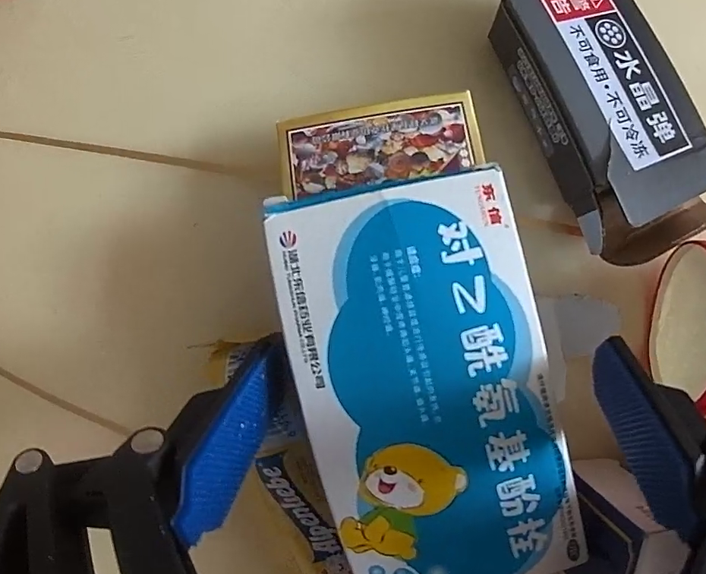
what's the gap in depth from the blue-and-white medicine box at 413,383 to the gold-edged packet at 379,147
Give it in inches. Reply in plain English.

The gold-edged packet at 379,147 sits 1.1 in further back.

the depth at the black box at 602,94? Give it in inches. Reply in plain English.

The depth is 4.7 in.

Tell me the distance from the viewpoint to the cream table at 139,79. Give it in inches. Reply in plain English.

Estimated at 6.3 in.

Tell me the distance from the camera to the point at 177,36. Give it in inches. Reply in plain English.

It's roughly 6.3 in from the lens.

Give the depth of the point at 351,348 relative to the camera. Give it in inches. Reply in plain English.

Looks like 4.1 in.

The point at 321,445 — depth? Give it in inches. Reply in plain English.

It's 4.1 in away.

